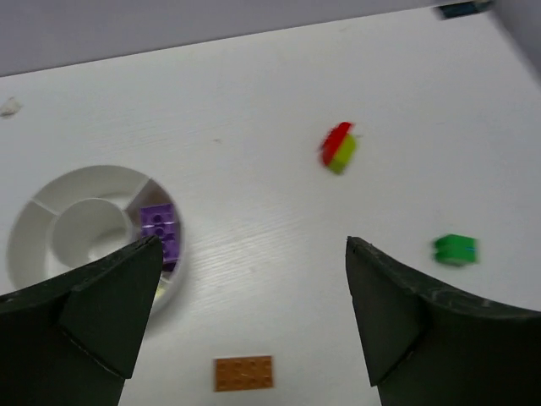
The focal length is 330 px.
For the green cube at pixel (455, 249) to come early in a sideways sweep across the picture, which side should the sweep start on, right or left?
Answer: right
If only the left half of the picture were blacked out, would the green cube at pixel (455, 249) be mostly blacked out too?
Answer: no
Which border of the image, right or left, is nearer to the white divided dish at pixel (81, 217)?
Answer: left
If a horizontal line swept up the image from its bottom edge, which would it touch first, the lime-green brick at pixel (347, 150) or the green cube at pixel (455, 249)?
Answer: the green cube
